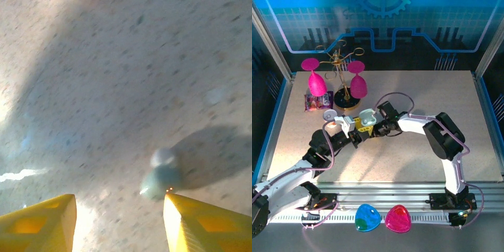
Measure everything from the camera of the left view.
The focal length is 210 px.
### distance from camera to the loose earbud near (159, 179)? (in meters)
Looks like 0.113 meters.

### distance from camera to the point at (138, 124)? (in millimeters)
Looks like 122 millimeters.

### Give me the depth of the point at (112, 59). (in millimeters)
137 millimeters from the camera.

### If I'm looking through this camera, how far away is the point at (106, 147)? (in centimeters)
14.0 centimeters.

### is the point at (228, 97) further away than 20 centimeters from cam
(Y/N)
N

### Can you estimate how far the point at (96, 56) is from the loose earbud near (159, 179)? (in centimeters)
Straight line: 9.4 centimeters.

